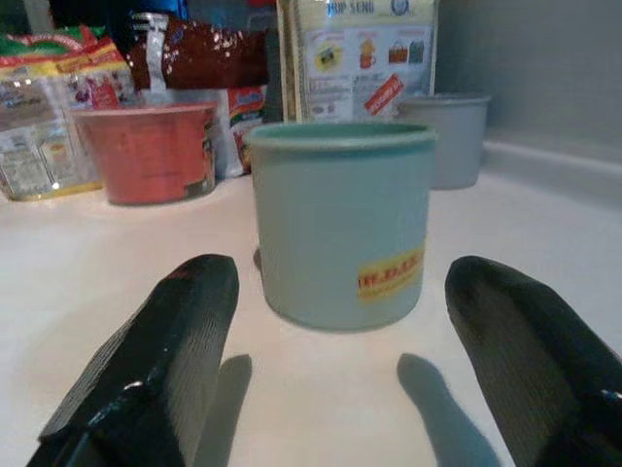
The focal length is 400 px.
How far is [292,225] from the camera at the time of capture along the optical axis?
15.9 centimetres

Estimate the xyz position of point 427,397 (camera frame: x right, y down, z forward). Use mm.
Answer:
(38, 56, 133)

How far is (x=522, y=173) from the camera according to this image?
0.362 metres

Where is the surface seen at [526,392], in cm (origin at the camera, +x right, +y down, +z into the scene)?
(3.8, 2.9, 7.0)

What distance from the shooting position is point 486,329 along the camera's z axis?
8.4 centimetres

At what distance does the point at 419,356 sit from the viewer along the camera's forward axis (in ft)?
0.501

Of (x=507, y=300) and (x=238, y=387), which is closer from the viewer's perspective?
(x=507, y=300)

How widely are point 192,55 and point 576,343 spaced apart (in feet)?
1.466

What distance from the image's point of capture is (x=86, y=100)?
1.298 feet

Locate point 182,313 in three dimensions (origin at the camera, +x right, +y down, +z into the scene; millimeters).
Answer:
(-24, 15, 71)

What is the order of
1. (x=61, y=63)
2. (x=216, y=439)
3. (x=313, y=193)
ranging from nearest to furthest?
(x=216, y=439), (x=313, y=193), (x=61, y=63)

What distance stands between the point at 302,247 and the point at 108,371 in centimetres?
10.6

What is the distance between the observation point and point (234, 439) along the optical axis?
119mm

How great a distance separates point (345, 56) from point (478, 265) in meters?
0.339

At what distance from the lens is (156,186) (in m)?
0.352

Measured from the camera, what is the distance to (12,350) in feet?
0.531

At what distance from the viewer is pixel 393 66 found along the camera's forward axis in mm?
395

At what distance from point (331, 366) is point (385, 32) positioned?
345 mm

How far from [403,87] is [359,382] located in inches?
13.58

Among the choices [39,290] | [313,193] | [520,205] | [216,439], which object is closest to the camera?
[216,439]

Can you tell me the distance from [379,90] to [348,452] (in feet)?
1.184

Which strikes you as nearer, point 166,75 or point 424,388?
point 424,388

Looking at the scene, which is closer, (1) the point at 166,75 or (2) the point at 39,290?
(2) the point at 39,290
